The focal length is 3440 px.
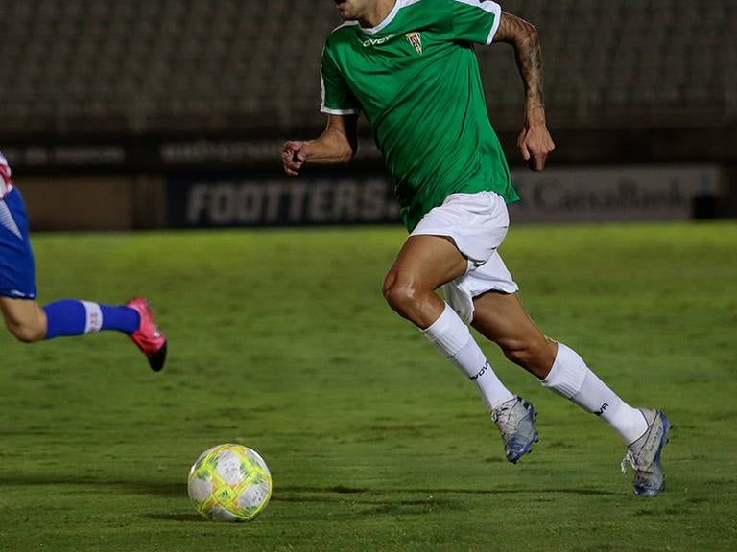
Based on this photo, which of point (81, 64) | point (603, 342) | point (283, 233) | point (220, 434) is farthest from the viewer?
point (81, 64)

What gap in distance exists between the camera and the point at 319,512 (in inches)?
492

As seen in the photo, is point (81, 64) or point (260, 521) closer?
point (260, 521)

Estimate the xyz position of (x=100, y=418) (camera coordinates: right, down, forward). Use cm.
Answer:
(-142, 76, 1822)

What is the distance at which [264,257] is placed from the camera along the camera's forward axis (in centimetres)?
4598

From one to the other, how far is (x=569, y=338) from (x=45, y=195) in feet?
126

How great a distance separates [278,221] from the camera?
203 feet

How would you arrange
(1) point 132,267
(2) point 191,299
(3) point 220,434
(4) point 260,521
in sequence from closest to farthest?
(4) point 260,521
(3) point 220,434
(2) point 191,299
(1) point 132,267

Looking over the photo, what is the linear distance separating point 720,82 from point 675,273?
27.8 meters

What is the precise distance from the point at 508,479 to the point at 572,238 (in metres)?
38.4

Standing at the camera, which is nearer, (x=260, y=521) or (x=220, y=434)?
(x=260, y=521)

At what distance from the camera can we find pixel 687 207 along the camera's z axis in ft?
200

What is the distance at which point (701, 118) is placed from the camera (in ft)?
199

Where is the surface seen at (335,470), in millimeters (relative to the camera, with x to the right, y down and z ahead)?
(-140, 821, 14524)

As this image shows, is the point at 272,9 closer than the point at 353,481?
No

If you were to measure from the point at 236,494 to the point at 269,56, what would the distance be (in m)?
58.2

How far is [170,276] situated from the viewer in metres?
39.5

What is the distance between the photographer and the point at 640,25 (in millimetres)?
69028

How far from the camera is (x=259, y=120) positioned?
212 ft

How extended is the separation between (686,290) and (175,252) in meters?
17.3

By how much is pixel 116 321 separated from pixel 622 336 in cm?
729

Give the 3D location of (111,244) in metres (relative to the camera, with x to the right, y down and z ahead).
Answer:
(-4.00, -0.49, 53.45)

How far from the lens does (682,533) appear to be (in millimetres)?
11410
